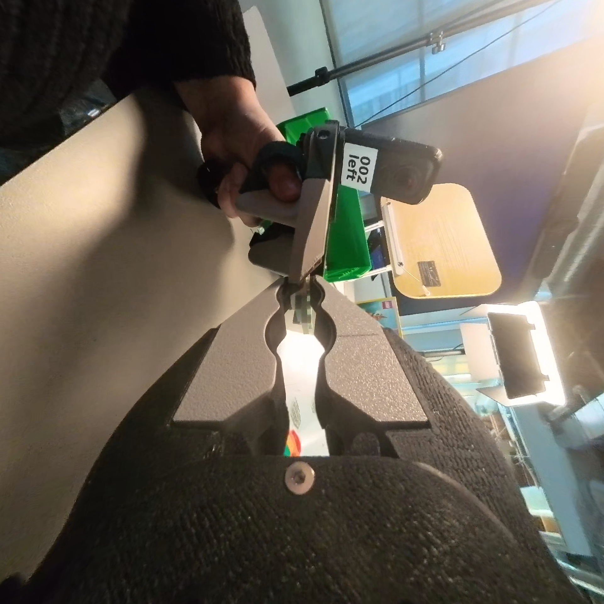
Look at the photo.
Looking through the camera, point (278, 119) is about 44.9cm away.
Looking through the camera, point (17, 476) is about 9.5cm away.
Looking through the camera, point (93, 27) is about 11.0cm away.
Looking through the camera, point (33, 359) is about 10.4cm away.
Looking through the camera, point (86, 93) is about 14.3cm away.
